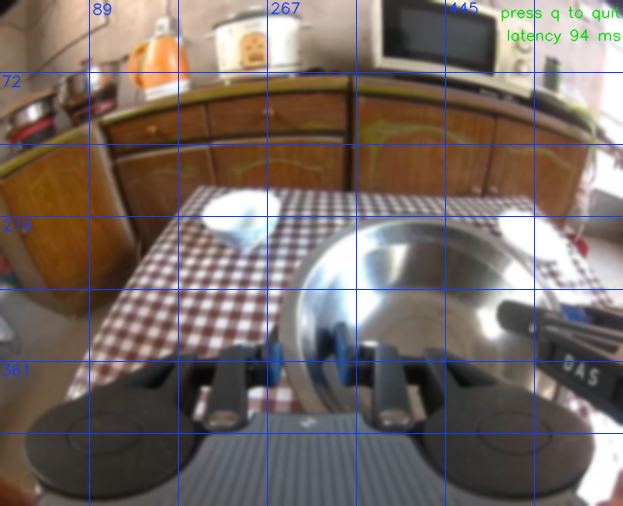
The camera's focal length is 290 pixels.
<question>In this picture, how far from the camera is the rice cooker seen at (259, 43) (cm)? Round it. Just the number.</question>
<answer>61</answer>
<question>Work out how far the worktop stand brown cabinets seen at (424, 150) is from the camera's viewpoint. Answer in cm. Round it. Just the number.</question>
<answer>65</answer>
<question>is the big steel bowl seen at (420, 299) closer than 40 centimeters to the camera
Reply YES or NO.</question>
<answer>YES</answer>
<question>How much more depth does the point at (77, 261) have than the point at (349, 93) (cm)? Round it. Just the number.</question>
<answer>20</answer>
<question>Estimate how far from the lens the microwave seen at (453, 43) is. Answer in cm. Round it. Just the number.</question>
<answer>51</answer>
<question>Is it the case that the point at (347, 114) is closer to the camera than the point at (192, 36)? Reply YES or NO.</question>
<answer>YES</answer>
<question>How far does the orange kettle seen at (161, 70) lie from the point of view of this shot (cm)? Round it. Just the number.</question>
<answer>67</answer>
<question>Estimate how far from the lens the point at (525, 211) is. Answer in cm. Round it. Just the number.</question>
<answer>57</answer>
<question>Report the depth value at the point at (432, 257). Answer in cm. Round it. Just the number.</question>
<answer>18</answer>
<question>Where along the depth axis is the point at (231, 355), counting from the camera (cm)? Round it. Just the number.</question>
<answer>9</answer>
